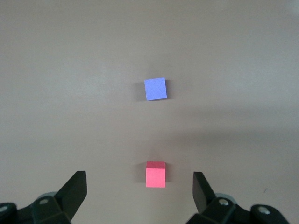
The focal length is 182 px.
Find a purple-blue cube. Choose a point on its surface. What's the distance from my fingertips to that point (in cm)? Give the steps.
Where the fingertips would meet: at (139, 182), depth ≈ 16.4 cm
Purple-blue cube: at (155, 89), depth ≈ 53.3 cm
Ahead = object depth - fingertip depth = 53.3 - 16.4 = 36.9 cm
Right of the fingertips ≈ 2.3 cm
Down from the fingertips ≈ -13.5 cm
Distance = sqrt(ahead^2 + right^2 + down^2) = sqrt(36.9^2 + 2.3^2 + (-13.5)^2) = 39.4 cm
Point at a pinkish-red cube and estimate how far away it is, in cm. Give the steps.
Pixel: (155, 174)
Opposite edges: (145, 174), (165, 174)
Span in pixels = 165 - 145 = 20 px
True span ≈ 6.1 cm
Distance = focal length * true span / span in pixels = 182 * 6.1 / 20 = 55.5 cm
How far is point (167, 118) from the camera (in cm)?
59.8
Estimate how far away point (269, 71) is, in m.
0.576
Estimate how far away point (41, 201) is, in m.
0.110
